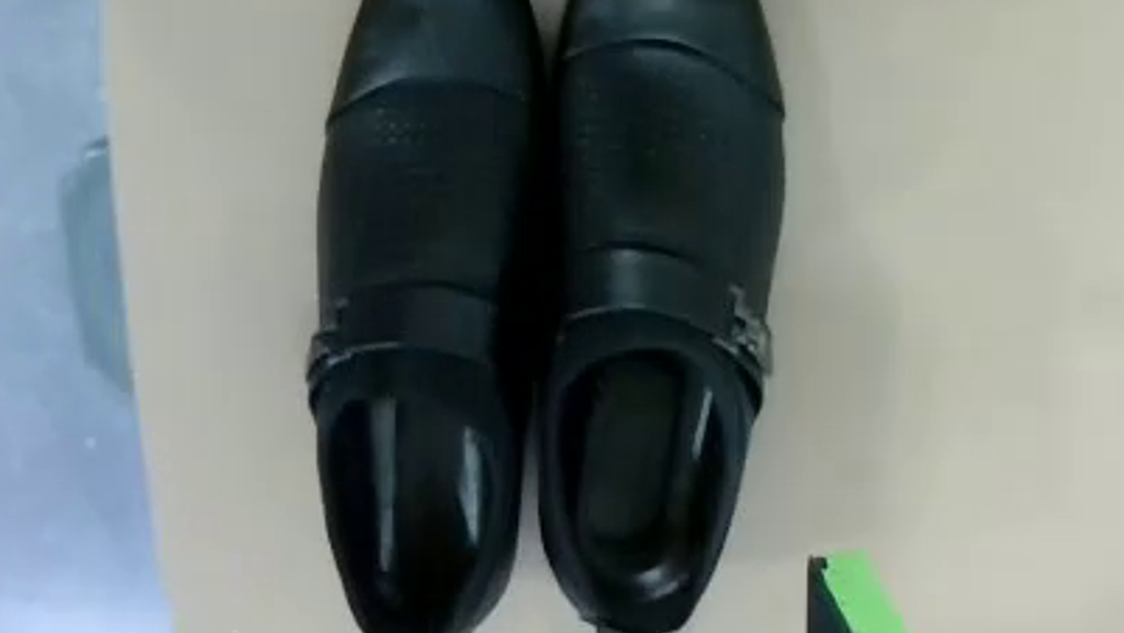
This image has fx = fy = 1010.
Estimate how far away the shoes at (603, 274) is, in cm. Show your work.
Actual span ≈ 16.1 cm
Edge pixels: (321, 259), (769, 284)
Span in pixels = sqrt((769 - 321)^2 + (284 - 259)^2) = 449 px
Depth = focal length * actual span / span in pixels = 1010 * 16.1 / 449 = 36.2 cm
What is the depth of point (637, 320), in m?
0.315
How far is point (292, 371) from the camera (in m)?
0.431
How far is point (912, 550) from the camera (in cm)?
42.0
